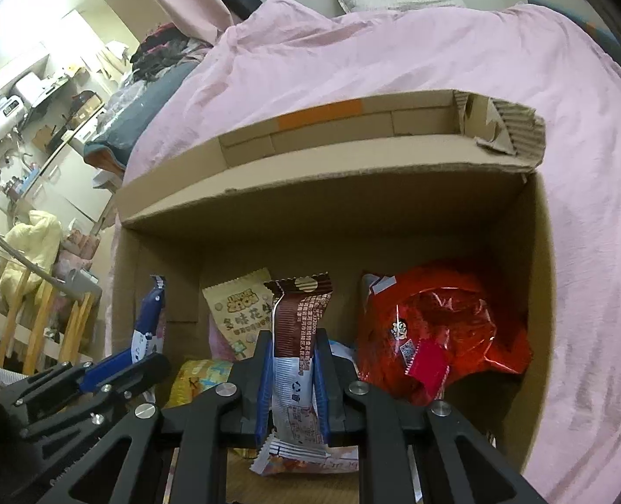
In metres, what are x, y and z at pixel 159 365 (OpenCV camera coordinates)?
(-0.092, 0.069, 0.135)

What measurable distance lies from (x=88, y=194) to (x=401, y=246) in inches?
105.33

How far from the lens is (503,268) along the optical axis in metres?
0.130

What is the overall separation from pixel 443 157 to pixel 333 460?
168mm

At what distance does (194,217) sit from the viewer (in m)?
0.172

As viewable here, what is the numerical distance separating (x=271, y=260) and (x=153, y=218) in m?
0.108

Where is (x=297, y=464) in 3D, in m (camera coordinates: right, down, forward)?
(-0.006, 0.127, 0.125)

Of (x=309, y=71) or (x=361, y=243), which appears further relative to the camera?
(x=309, y=71)

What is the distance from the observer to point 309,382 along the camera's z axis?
0.318 feet

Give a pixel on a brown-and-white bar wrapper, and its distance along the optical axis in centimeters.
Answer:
[299, 329], 10.8 centimeters

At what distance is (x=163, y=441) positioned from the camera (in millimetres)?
53

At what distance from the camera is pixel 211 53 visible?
0.523 meters

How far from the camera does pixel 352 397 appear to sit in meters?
0.070

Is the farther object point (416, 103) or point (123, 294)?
point (416, 103)

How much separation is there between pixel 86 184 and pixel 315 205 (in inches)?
105.13

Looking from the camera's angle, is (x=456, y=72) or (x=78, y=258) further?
(x=78, y=258)

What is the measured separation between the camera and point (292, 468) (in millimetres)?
125

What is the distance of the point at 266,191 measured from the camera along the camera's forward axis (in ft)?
0.436
